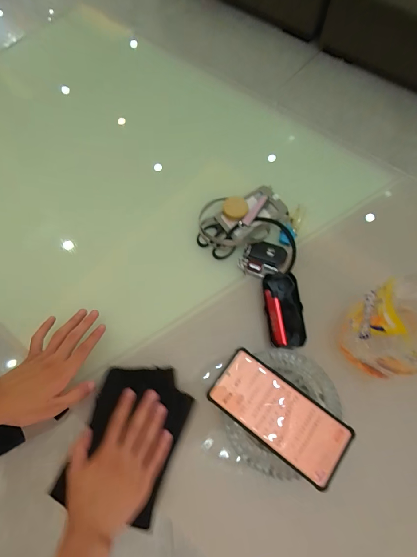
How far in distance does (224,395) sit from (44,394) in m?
0.216

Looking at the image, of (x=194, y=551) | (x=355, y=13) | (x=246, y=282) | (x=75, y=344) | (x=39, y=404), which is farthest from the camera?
(x=355, y=13)

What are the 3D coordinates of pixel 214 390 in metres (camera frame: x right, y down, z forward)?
(0.008, 0.138, 0.367)

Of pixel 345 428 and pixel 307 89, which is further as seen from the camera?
pixel 307 89

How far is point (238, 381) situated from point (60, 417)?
0.666m

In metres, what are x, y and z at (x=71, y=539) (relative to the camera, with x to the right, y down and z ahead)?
(-0.137, 0.262, 0.299)

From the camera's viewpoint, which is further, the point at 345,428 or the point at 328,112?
the point at 328,112

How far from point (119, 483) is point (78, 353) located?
16.2 cm

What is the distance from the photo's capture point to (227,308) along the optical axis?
0.458 metres

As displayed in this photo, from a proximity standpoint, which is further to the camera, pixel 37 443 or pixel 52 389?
pixel 37 443

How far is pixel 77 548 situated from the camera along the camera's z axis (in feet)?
0.971

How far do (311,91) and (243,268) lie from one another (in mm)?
1098

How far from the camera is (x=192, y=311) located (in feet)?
1.514

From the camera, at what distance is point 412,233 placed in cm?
56.9

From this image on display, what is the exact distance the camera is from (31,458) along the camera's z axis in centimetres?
80.6

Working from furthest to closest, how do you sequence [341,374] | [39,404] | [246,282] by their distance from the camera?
[341,374]
[246,282]
[39,404]

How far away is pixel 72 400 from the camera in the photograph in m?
0.371

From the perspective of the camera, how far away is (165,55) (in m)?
0.684

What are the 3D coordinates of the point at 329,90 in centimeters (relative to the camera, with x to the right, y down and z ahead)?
(49.2, -76.2, 121.0)

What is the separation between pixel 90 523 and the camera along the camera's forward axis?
1.035 feet

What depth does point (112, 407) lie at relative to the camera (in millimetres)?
390

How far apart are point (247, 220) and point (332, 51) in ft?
4.105

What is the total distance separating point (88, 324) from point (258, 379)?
0.241 m
